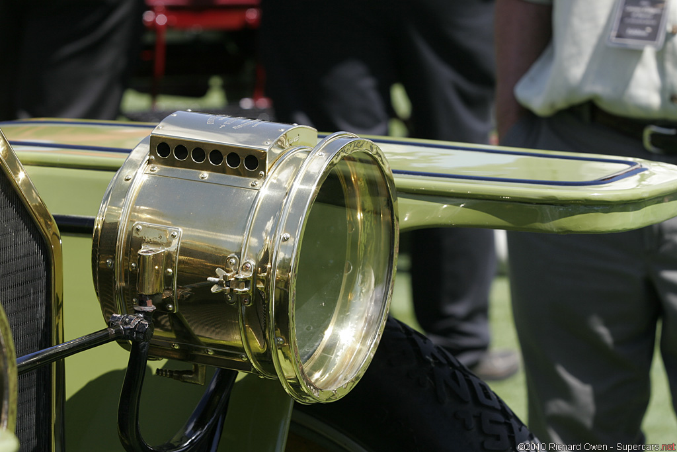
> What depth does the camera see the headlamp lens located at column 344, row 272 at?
about 121.6 centimetres
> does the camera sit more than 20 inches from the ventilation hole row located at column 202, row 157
yes
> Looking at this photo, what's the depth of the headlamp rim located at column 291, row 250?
about 103.0 centimetres
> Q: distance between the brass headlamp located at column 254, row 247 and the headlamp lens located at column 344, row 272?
about 19.6 centimetres
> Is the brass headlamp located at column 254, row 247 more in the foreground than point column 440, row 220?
yes
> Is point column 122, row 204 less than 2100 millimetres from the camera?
yes
